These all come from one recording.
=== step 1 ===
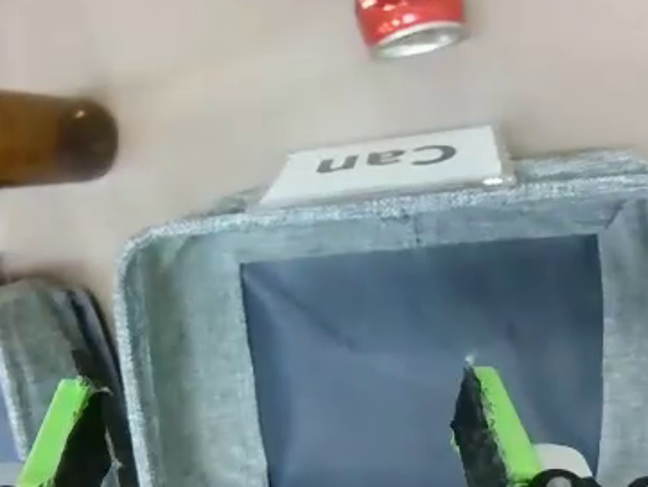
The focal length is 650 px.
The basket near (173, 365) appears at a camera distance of 36.3cm.
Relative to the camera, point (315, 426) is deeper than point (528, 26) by 5.3cm.
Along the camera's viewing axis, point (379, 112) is 35.4cm out.
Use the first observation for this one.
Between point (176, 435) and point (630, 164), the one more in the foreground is point (630, 164).
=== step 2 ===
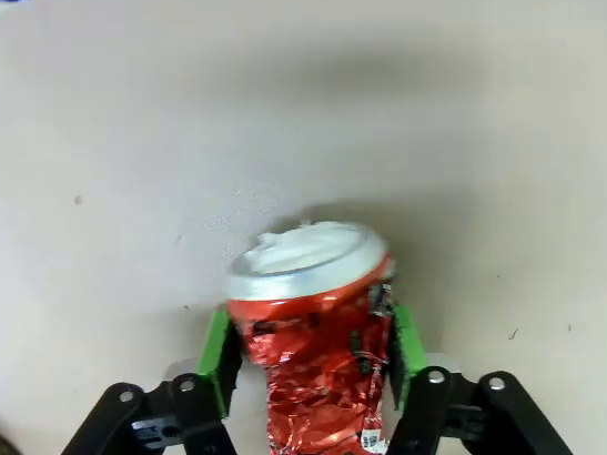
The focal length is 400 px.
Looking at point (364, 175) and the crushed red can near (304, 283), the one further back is point (364, 175).
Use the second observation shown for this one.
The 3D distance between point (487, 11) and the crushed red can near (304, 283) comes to 12.9cm.
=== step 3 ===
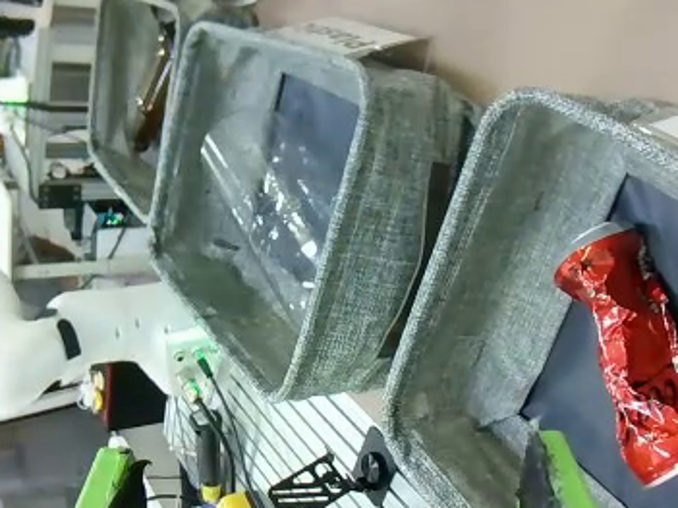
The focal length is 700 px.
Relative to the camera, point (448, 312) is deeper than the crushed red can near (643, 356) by 7.9cm.
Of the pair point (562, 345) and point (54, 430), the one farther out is point (54, 430).
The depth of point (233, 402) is 104.3cm.
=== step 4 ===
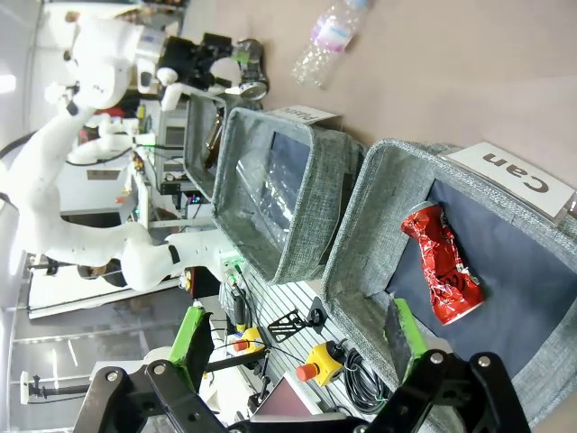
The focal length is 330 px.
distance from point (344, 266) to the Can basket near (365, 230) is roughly 5.4cm
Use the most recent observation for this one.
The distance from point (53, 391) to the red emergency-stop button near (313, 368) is 59.0cm.
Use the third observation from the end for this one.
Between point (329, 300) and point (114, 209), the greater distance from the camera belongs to point (114, 209).
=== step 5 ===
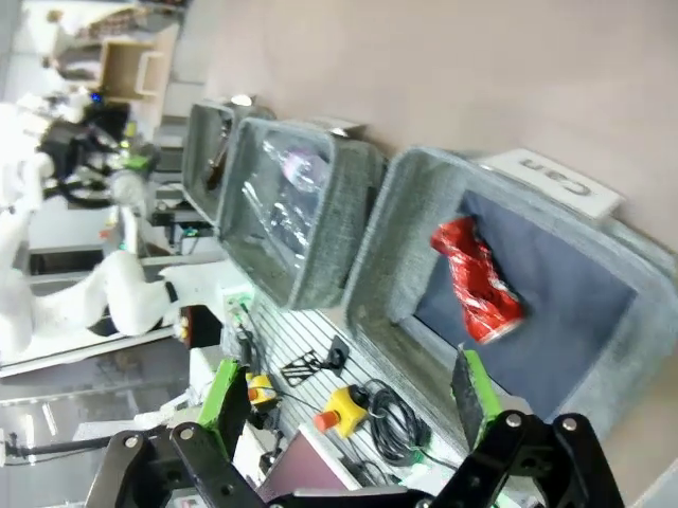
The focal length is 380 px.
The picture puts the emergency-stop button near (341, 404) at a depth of 71.4cm.
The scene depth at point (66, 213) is 441.4cm.
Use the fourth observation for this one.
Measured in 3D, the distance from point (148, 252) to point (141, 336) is 314.9cm.
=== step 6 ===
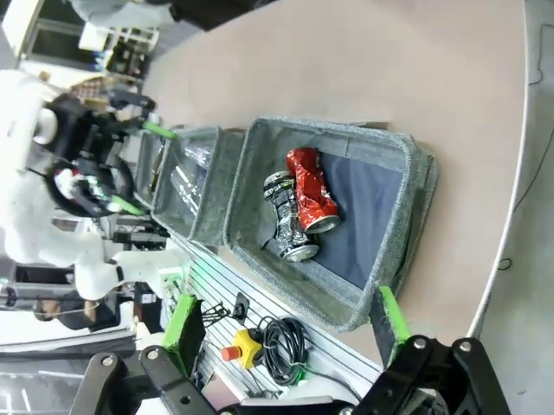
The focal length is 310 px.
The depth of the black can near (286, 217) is 47.3cm.
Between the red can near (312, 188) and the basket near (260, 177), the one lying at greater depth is the basket.
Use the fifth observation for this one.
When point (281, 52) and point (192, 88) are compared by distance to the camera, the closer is point (281, 52).
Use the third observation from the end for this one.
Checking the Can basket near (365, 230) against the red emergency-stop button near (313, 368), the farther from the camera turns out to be the red emergency-stop button.
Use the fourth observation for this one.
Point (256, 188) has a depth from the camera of 65.9cm.
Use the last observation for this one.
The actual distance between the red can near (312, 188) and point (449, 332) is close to 26.4cm.
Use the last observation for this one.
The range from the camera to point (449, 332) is 30.7cm.
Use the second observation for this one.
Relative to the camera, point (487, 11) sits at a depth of 13.6cm.
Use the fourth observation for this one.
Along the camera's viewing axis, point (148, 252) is 92.7cm out.
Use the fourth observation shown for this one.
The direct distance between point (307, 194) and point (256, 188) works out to 28.2cm.
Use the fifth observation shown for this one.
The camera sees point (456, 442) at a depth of 30.9cm.
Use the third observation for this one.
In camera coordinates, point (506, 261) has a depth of 39.3cm.
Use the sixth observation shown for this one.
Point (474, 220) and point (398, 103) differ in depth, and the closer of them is point (474, 220).
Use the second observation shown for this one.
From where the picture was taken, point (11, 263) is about 15.3cm away.
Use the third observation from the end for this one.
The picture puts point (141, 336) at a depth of 348.1cm.
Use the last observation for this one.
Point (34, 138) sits 27.1cm from the camera.
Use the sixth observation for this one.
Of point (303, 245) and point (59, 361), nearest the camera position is point (303, 245).
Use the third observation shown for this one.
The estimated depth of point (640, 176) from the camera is 33.6cm.
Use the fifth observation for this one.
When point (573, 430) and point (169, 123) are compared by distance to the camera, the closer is point (573, 430).
